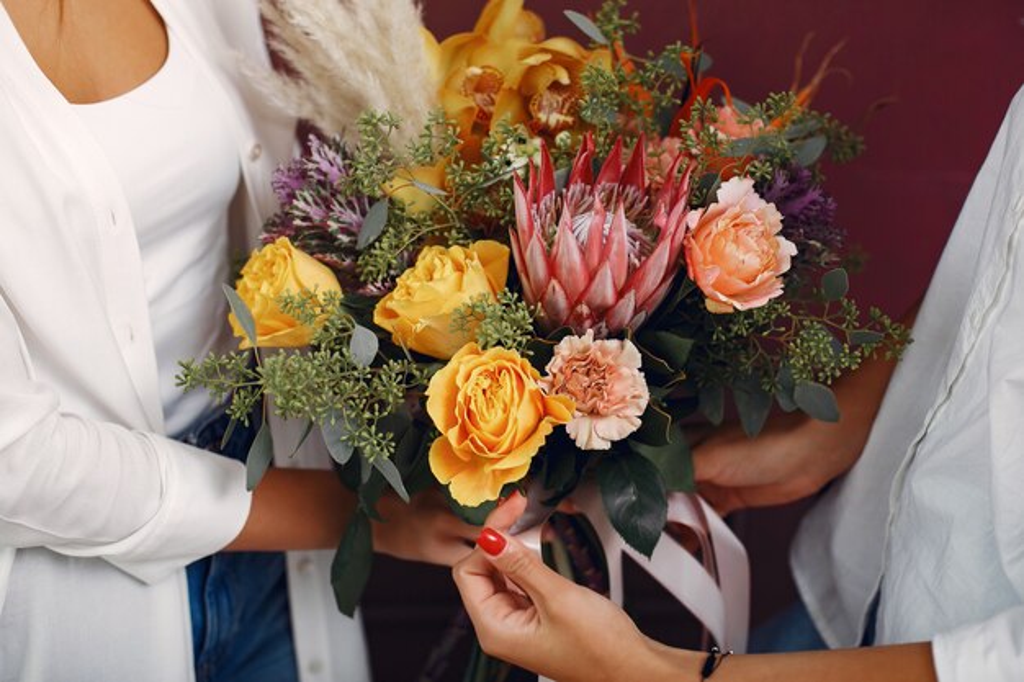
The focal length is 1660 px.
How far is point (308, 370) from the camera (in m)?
0.994
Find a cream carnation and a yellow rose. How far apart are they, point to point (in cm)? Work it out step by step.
Cream carnation: pixel (599, 388), depth ≈ 98.8 cm
Yellow rose: pixel (489, 421), depth ≈ 97.4 cm
Gap in the image plane ≈ 6.8 cm
Depth gap = 98.8 − 97.4 = 1.4 cm
Distance = √(gap in the image plane² + depth gap²) = √(6.8² + 1.4²) = 6.9 cm
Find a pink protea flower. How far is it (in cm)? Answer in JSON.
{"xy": [599, 241], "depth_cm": 98.2}
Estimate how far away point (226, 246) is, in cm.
125.9
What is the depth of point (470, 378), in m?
0.974
